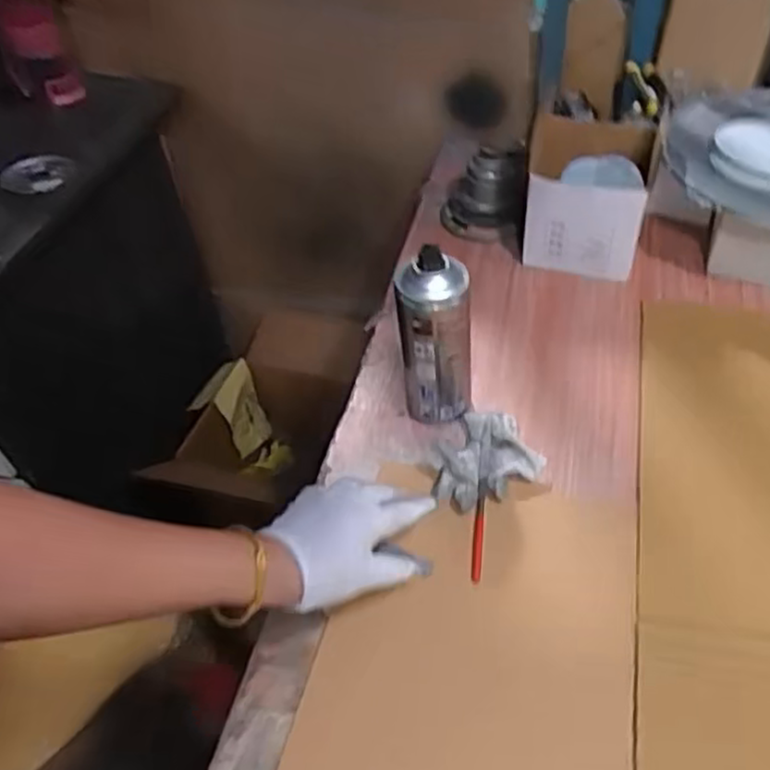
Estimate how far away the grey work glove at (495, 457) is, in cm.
65.3
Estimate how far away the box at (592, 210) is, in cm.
84.4
